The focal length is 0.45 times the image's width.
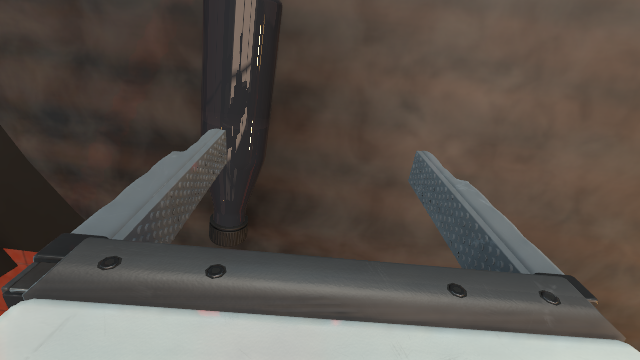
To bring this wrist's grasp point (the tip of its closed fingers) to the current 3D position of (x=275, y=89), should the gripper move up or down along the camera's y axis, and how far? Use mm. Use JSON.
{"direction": "up", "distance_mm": 59}

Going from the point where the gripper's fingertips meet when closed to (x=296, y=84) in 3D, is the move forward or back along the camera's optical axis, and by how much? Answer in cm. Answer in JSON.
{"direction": "forward", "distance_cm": 3.9}

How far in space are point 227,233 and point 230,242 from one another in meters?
0.010

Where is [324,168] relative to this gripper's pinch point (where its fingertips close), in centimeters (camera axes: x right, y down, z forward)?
(0.3, 0.6, 6.3)

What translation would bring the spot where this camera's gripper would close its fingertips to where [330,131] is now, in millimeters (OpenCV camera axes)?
(8, -26, 51)

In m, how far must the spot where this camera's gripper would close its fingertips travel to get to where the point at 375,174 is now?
0.080

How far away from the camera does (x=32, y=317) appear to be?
54 millimetres

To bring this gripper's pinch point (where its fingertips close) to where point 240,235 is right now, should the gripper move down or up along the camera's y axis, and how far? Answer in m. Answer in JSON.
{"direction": "down", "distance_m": 0.066}

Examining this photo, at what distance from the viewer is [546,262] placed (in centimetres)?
10.6

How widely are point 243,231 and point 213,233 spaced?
26 mm

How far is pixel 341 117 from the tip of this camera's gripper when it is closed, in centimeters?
6.1

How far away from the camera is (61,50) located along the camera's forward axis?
0.248 metres

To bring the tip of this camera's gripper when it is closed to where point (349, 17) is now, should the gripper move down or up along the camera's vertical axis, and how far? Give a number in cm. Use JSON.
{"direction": "up", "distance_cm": 10.6}

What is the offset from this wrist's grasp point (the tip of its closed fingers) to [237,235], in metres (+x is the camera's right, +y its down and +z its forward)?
(-0.074, 0.066, 0.060)

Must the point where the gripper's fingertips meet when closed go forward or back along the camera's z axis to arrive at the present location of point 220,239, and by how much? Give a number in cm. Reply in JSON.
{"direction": "forward", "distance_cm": 5.6}

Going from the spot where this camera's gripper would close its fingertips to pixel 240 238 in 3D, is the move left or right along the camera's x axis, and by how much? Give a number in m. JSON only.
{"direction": "left", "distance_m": 0.073}

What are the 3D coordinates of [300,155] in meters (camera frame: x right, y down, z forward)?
(-0.017, -0.022, 0.268)

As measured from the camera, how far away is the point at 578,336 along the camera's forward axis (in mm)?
66

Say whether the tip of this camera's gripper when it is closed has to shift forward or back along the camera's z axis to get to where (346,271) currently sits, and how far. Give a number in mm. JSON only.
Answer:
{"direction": "back", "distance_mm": 132}
